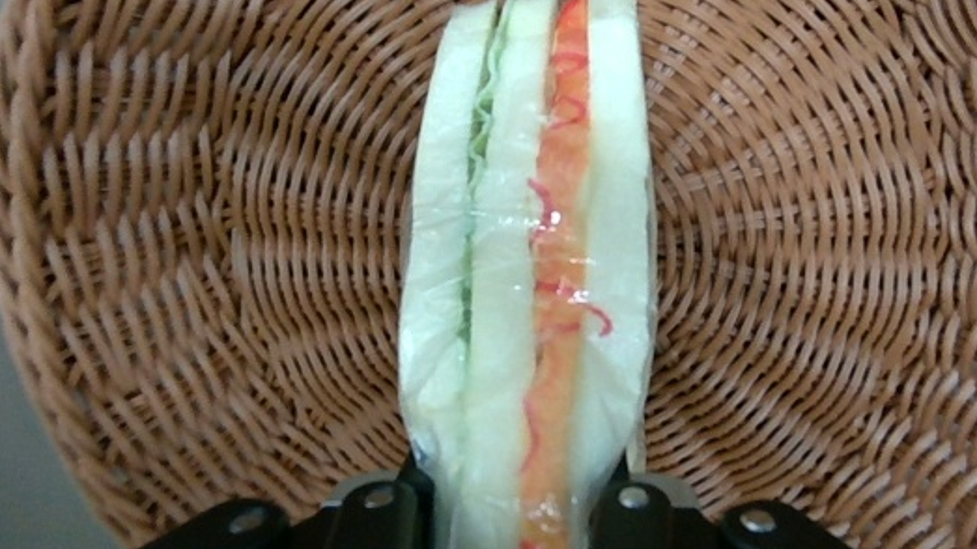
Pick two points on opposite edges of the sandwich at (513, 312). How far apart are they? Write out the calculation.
Physical span: about 4.8 cm
Edge pixels: (402, 309), (652, 316)
Span in pixels = sqrt((652 - 402)^2 + (316 - 309)^2) = 250 px
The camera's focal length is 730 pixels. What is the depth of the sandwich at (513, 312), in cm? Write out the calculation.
Depth = focal length * physical span / span in pixels = 730 * 4.8 / 250 = 14.0 cm
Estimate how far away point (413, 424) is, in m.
0.131
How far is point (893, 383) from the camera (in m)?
0.218
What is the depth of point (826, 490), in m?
0.223
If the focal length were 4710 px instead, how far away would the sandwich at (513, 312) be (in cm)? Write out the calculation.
Depth = focal length * physical span / span in pixels = 4710 * 4.8 / 250 = 90.4 cm
